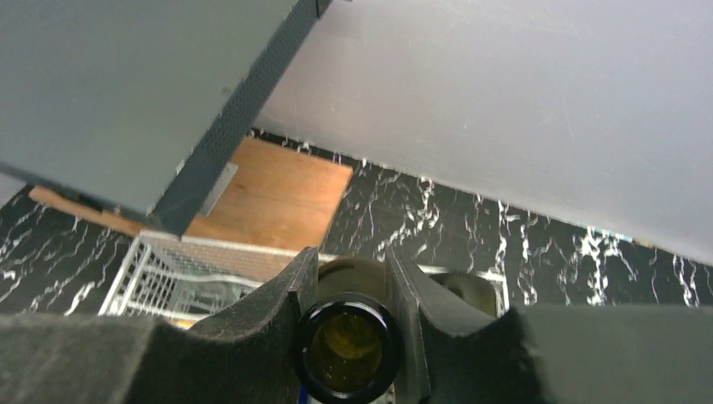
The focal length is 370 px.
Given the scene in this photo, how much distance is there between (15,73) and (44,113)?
0.048 metres

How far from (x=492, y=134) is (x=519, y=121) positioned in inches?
1.57

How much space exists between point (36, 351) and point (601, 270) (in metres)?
0.631

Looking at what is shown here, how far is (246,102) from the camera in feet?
0.905

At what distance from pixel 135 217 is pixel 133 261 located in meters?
0.179

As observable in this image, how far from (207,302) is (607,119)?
0.523 meters

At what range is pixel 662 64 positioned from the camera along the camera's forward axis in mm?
366

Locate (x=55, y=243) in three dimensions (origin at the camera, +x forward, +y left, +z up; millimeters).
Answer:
(520, 428, -60)

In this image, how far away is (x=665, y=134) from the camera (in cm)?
42.0

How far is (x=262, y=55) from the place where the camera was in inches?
10.83

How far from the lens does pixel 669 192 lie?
18.87 inches

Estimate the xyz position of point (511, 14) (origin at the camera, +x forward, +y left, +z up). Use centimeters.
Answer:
(37.6, -15.8, 19.0)

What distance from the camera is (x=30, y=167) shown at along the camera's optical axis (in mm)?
222

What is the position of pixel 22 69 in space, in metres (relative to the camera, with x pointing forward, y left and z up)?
(0.261, 0.237, 0.094)

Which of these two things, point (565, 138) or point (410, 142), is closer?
point (565, 138)

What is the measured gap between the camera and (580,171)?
1.643ft

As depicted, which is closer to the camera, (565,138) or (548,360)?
(548,360)

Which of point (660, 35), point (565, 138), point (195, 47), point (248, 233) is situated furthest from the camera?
point (248, 233)

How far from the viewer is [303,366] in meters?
0.089

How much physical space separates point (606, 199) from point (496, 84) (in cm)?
24.9

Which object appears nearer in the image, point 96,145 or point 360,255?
point 96,145

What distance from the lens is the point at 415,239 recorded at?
54.5 centimetres

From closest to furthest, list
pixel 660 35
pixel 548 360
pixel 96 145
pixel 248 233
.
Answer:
1. pixel 548 360
2. pixel 96 145
3. pixel 660 35
4. pixel 248 233
